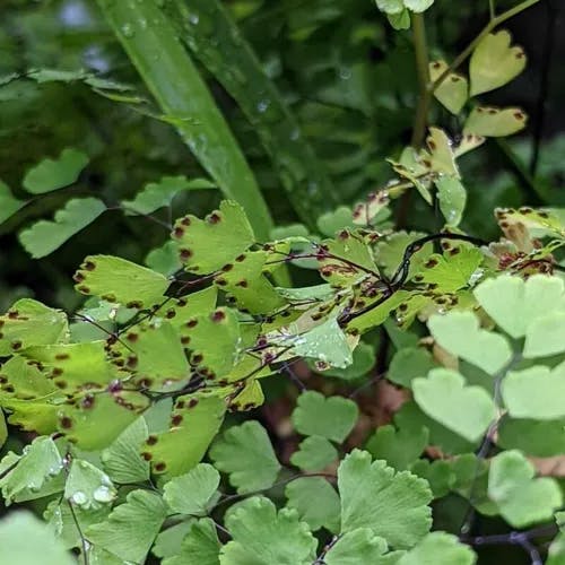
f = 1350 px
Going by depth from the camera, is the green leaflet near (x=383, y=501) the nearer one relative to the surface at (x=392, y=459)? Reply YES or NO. YES.
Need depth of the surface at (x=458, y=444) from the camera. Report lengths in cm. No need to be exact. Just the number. 29
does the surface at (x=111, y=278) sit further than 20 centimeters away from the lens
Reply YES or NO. YES.
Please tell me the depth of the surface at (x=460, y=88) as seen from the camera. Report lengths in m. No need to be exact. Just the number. 0.29
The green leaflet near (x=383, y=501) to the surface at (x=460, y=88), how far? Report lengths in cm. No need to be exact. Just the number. 11
